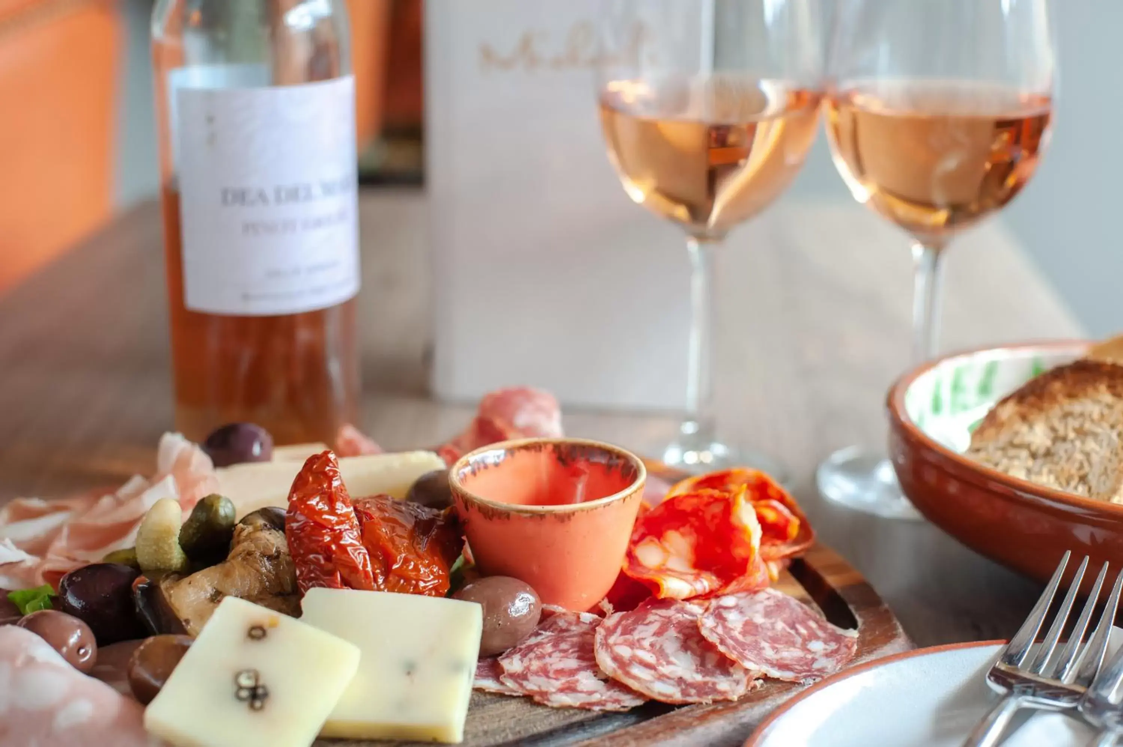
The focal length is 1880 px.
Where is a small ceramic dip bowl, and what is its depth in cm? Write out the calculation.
Position in the image: (550, 512)
Edges: (449, 481), (629, 537)
Span in pixels = √((629 - 449)² + (537 - 481)²) = 189 px
Actual span ≈ 6.1 cm
Depth = focal length × actual span / span in pixels = 1880 × 6.1 / 189 = 60.7 cm
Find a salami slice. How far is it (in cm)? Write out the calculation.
Position in the image: (777, 635)
Edges: (703, 615), (852, 657)
Span in pixels = √((852 - 703)² + (657 - 615)²) = 155 px
Actual span ≈ 4.9 cm
Depth = focal length × actual span / span in pixels = 1880 × 4.9 / 155 = 59.4 cm
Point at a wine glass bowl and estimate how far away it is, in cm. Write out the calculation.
Position in the image: (708, 146)
Edges: (609, 146), (813, 139)
Span in pixels = √((813 - 609)² + (146 - 139)²) = 204 px
Actual span ≈ 8.2 cm
Depth = focal length × actual span / span in pixels = 1880 × 8.2 / 204 = 75.6 cm
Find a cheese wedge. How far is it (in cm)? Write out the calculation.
Position in the image: (352, 470)
Edges: (219, 488), (444, 465)
Span in pixels = √((444 - 219)² + (488 - 465)²) = 226 px
Actual span ≈ 8.0 cm
Depth = focal length × actual span / span in pixels = 1880 × 8.0 / 226 = 66.5 cm
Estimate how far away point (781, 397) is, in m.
0.910
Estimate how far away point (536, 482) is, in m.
0.640
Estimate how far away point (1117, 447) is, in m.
0.632
